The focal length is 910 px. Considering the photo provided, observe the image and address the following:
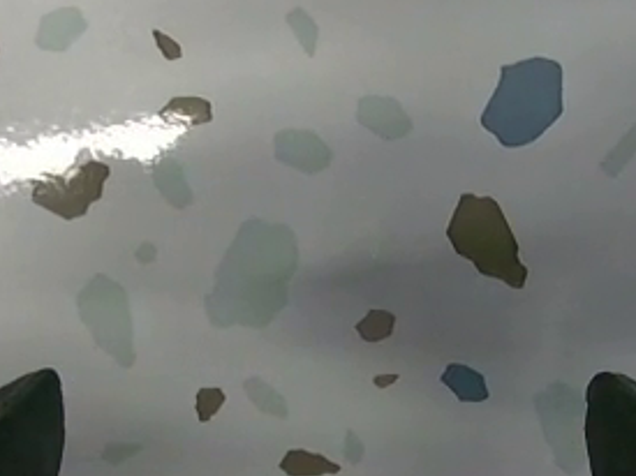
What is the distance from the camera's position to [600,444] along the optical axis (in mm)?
141

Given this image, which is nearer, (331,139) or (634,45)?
(634,45)

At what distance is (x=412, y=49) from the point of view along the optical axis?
152 millimetres

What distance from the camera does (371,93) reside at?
15.7 centimetres

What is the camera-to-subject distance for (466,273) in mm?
166

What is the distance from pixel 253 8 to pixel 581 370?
0.088 metres

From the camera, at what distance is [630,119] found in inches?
5.76

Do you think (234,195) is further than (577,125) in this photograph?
Yes

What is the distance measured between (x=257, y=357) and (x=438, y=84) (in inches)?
2.69

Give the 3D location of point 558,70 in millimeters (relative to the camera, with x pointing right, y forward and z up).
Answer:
(38, 146, 27)

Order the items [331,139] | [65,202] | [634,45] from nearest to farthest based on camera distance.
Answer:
[634,45]
[331,139]
[65,202]

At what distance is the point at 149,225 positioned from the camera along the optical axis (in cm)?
18.0

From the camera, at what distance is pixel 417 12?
0.488 feet

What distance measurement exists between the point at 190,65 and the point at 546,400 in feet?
0.298

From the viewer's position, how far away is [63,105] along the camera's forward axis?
17.4 cm

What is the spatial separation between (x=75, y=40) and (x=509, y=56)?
7.8 centimetres

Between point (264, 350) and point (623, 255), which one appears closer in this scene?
point (623, 255)

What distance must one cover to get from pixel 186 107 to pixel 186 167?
0.012 m

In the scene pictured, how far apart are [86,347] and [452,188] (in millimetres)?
89

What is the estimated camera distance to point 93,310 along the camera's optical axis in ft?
0.633

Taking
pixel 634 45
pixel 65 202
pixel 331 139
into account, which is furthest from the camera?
pixel 65 202

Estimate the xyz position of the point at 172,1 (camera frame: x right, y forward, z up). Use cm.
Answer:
(-2.5, 15.9, 4.1)

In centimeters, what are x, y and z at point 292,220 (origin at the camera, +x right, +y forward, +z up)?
(-0.5, 17.1, 0.3)
